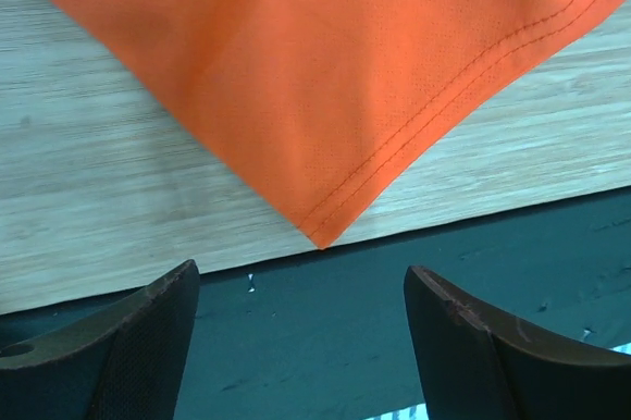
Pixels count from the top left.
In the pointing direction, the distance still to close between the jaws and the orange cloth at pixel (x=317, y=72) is 0.05 m.
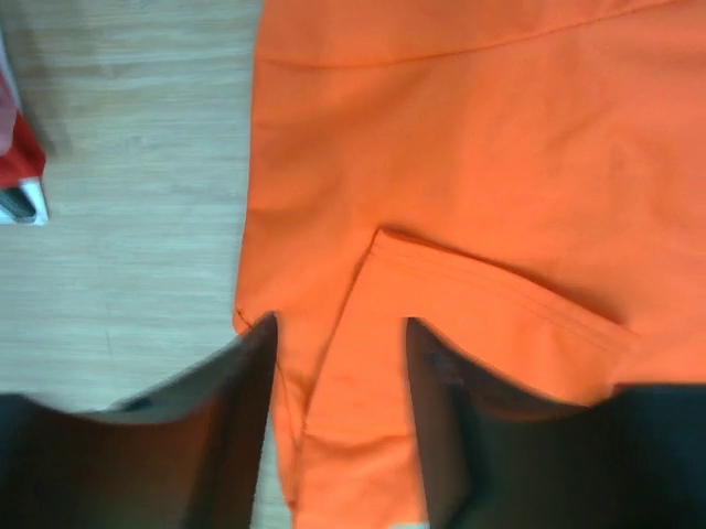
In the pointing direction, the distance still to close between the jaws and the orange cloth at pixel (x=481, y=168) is 0.08 m.
